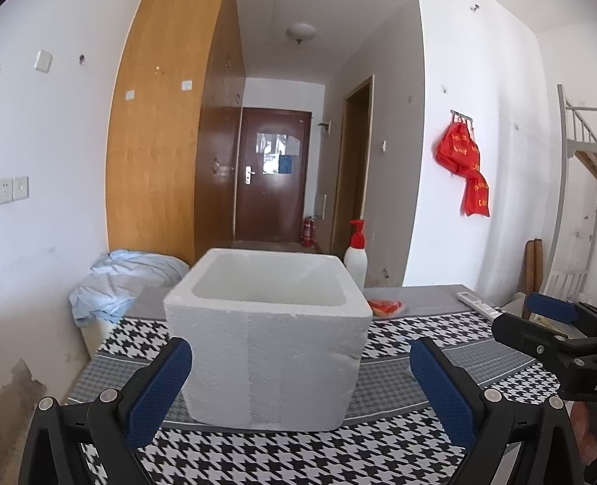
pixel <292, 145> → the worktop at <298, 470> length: 3.96 m.
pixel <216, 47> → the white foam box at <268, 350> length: 1.78 m.
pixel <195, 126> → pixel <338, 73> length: 2.58 m.
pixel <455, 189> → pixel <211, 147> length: 1.66 m.
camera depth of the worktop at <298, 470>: 0.19 m.
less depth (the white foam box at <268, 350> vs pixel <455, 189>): The white foam box at <268, 350>.
